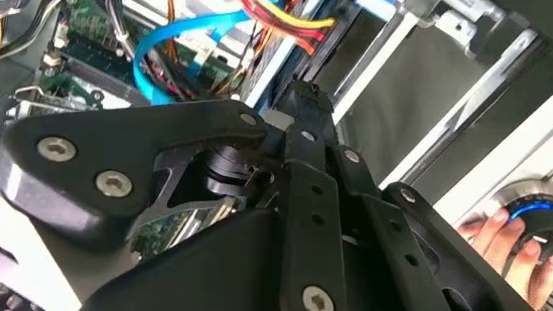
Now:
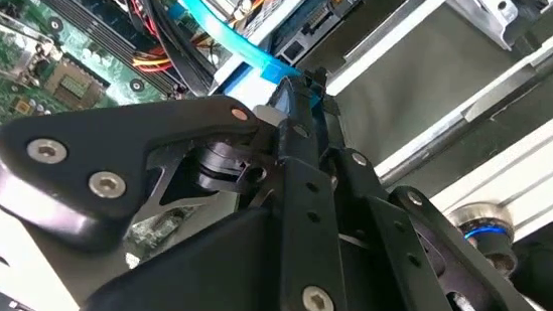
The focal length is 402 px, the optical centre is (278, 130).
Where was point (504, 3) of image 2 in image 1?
[459, 26]
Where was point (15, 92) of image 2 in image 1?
hidden
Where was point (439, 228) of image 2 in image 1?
on the gripper
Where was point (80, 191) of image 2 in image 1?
on the gripper
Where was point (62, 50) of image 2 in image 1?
hidden
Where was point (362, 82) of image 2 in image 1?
[373, 92]
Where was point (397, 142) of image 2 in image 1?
[406, 150]
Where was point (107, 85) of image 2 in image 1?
hidden
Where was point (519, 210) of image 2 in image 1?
out of view
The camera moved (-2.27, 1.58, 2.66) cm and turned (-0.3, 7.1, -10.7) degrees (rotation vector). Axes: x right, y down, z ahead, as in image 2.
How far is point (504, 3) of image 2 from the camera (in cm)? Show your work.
Match in image 1: (459, 26)
Lens distortion: small
Without the rotation = (459, 26) rotated by (0.3, -7.1, 10.7) degrees = (418, 58)
Disparity in x = 418 - 504 = -86 px
Pixels from centre = 418 - 278 = 140 px
Depth = (focal length · move right - pixels from centre · move ahead) / disparity = (402 · (-2.27) - 140 · 2.66) / (-86) = (-912.54 - 372.4) / (-86) = -1284.94 / (-86) = 14.9 cm
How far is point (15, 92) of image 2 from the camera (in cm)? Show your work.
Match in image 1: hidden, so can't triangulate
Estimated depth ≈ 33.8 cm
